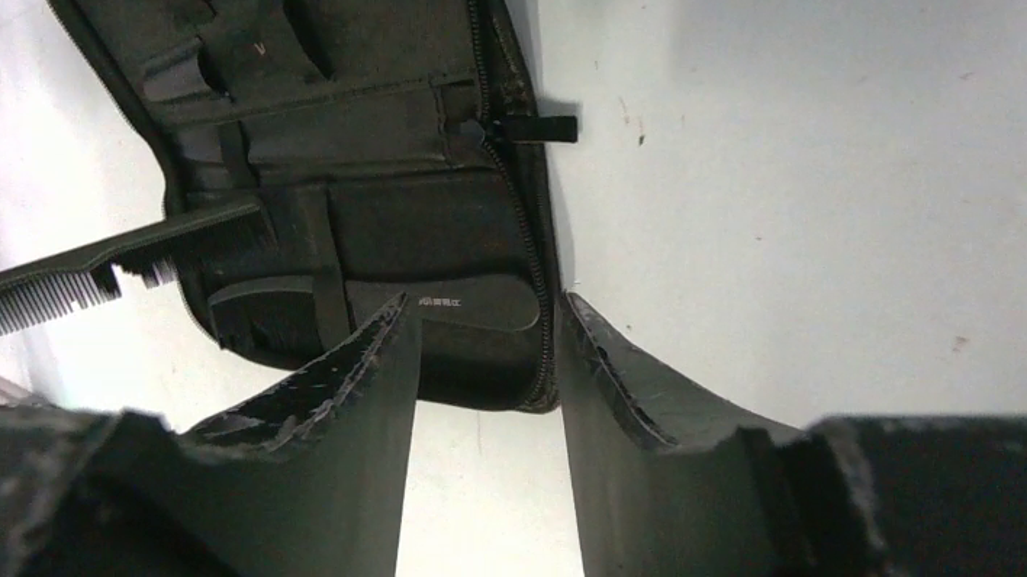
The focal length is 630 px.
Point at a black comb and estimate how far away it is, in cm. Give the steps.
Location: (29, 295)
Opposite edges: (83, 247), (101, 304)
Size in pixels = √((101 - 83)² + (304 - 247)²) = 60 px
True size ≈ 2.7 cm
Distance from the camera = focal length · true size / size in pixels = 630 · 2.7 / 60 = 28.4 cm
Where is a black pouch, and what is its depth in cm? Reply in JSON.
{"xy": [282, 10], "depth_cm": 21.9}
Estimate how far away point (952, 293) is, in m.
0.153
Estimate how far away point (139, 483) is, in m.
0.035
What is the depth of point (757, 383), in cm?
18.7
